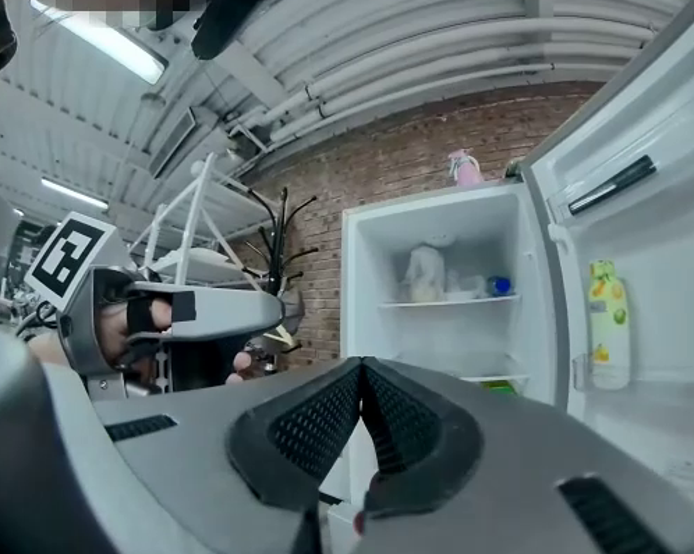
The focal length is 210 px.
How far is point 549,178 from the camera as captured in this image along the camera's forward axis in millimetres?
243

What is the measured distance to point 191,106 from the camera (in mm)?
1250

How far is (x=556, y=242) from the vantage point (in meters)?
0.249

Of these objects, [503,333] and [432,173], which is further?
[432,173]

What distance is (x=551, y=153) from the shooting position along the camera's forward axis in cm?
22.8

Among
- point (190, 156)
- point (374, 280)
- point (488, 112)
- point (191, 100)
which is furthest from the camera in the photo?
point (190, 156)

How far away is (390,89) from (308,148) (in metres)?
0.817

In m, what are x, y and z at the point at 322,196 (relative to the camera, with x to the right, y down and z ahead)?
(-0.171, -0.538, 1.360)

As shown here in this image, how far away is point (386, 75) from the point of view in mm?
964

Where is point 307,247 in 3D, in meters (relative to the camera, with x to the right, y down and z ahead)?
(-0.259, -0.191, 1.351)

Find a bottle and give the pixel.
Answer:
[602,322]

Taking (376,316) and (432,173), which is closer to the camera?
(376,316)

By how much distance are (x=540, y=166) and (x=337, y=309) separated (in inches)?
42.15

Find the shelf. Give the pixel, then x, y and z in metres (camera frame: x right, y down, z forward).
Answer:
(455, 301), at (0.328, 0.081, 0.601)

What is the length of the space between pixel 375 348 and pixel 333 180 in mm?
1147

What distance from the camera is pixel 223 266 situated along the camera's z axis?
118.9cm

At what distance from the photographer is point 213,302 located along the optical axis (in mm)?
132

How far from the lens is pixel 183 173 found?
1885 millimetres

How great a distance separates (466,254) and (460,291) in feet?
0.729
